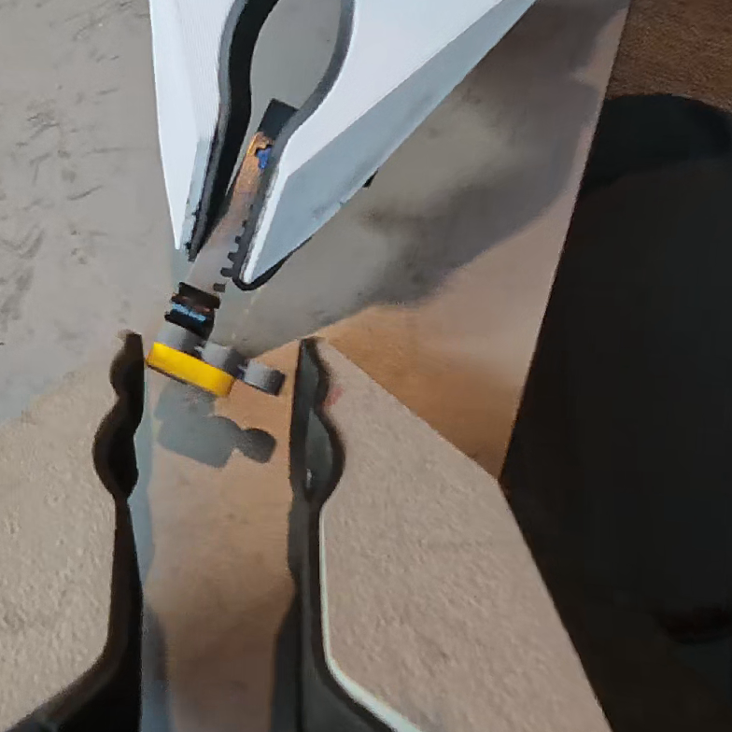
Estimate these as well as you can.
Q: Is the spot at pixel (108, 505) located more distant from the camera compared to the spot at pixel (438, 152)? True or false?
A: false
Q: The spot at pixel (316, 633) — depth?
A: 7.5 centimetres
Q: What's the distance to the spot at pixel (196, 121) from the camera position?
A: 12.3 centimetres
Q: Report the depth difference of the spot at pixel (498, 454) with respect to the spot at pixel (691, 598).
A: -10.8 centimetres
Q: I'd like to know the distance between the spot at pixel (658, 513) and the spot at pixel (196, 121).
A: 21.5 centimetres
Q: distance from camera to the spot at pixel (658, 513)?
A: 27.3 centimetres
